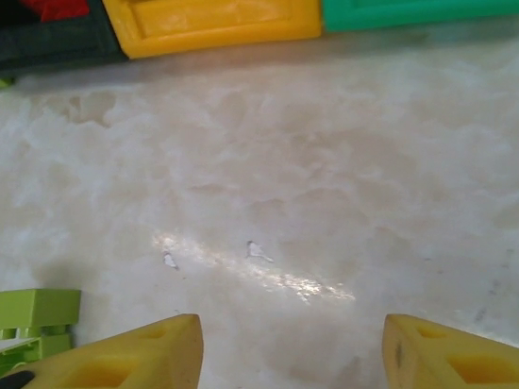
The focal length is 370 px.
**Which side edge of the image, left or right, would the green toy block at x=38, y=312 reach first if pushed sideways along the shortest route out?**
Left.

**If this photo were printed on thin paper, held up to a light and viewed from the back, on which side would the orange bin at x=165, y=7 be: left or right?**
Right.

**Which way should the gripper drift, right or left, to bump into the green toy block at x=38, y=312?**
Left.

